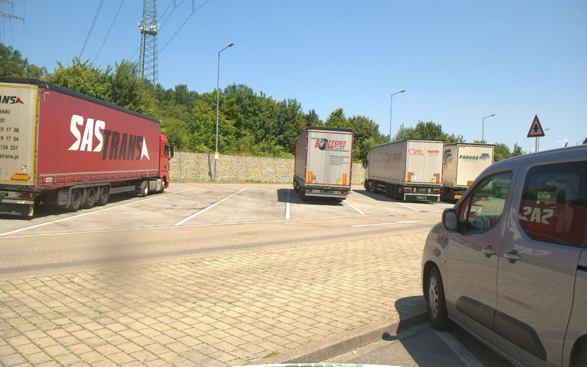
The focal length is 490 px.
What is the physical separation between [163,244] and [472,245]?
8059 mm

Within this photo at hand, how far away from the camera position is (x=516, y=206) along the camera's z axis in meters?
3.79

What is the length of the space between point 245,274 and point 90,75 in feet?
134

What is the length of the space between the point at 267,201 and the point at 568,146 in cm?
2368

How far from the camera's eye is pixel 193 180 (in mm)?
46619

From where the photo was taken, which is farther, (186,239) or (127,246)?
(186,239)

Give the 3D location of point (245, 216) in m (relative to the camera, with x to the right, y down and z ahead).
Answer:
(-2.01, 1.32, 18.88)

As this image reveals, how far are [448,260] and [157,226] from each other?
11.7m

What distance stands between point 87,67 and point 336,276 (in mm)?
42418

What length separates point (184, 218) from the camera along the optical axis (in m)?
17.3

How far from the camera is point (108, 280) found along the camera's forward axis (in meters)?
6.45

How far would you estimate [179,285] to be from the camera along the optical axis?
6.39 meters

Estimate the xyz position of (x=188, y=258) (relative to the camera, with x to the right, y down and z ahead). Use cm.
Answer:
(-181, 122, 809)

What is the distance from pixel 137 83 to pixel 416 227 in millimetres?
35961

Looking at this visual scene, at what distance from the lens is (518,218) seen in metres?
3.72

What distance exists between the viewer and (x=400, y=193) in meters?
34.4

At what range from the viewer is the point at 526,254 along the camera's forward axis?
11.0ft

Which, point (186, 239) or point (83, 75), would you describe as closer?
point (186, 239)

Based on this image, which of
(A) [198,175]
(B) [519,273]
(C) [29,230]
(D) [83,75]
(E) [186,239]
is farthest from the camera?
(A) [198,175]

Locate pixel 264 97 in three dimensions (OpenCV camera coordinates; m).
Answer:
(-4.17, -9.89, 61.57)

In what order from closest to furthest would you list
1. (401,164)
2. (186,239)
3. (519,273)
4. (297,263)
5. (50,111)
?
(519,273)
(297,263)
(186,239)
(50,111)
(401,164)

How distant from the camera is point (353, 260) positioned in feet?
28.2
